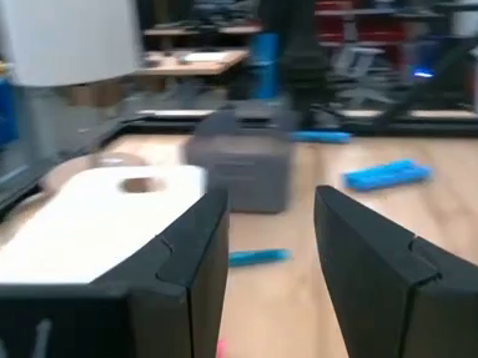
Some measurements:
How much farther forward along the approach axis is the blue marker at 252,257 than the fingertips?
0.244 m
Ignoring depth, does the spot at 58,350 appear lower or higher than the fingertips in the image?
lower
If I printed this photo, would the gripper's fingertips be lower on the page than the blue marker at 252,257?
no
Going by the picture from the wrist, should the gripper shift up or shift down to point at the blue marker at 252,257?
down
